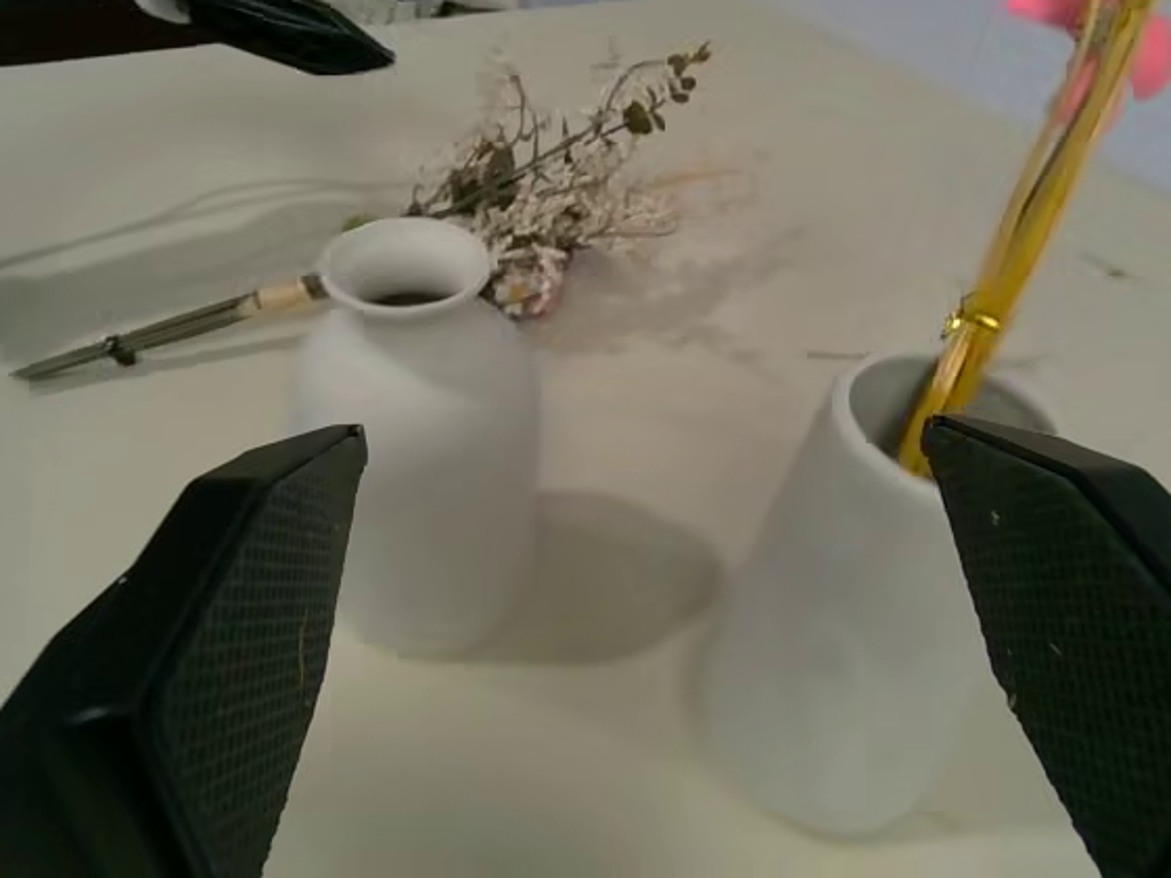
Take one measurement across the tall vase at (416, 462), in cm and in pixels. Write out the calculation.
Physical size ≈ 14.1 cm
Opposite edges: (416, 220), (416, 653)
Apparent size = 653 - 220 = 433 px
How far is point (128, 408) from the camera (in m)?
0.359
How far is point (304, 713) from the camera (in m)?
0.080
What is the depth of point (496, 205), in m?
0.399
